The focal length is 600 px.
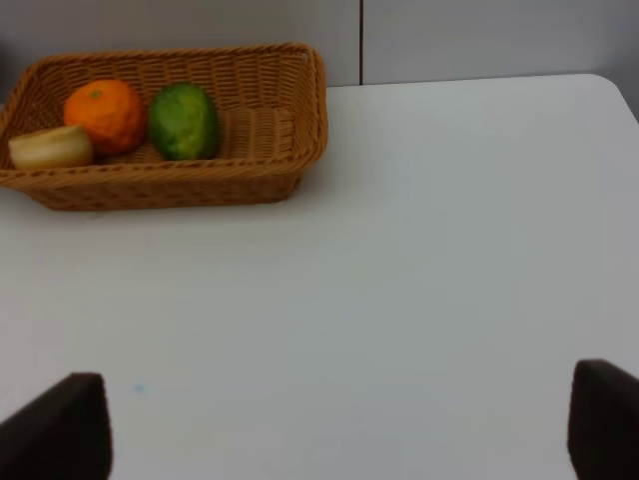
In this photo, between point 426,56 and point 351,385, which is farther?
point 426,56

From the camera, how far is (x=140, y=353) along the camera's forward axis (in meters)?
0.434

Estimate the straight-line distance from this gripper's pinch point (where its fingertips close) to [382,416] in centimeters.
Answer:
28.1

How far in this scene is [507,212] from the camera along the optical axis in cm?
50.7

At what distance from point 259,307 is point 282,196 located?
11.5 centimetres

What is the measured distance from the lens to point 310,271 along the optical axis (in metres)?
0.477

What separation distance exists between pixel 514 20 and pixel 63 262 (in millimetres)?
477

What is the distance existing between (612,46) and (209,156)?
1.394 feet

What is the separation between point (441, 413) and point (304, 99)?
32.5 centimetres

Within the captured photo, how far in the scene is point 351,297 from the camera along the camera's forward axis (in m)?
0.455

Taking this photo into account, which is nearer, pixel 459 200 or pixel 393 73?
pixel 459 200

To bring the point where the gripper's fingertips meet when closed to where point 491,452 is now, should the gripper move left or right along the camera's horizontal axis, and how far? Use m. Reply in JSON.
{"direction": "right", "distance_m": 0.100}

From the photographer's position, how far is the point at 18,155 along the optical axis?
0.490 metres

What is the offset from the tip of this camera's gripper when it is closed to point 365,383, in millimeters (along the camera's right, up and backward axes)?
(28, -62, -285)

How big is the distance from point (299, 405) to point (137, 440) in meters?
0.105

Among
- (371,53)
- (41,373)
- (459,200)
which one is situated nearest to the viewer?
(41,373)

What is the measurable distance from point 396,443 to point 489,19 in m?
0.427

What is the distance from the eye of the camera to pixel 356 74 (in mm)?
642

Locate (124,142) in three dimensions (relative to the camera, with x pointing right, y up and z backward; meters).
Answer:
(-0.176, 0.093, -0.551)

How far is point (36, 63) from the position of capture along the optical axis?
57.6 centimetres

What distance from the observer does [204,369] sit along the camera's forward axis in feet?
1.379

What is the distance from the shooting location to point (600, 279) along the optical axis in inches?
17.76

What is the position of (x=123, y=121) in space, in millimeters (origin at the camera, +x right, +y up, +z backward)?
(-174, 110, -542)

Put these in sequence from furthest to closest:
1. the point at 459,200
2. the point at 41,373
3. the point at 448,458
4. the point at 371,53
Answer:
the point at 371,53
the point at 459,200
the point at 41,373
the point at 448,458

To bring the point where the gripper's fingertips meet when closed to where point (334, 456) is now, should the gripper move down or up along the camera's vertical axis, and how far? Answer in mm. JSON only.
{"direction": "down", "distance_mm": 99}

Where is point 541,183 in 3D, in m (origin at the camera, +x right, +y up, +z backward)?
(0.195, 0.053, -0.529)

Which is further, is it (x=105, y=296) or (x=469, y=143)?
(x=469, y=143)
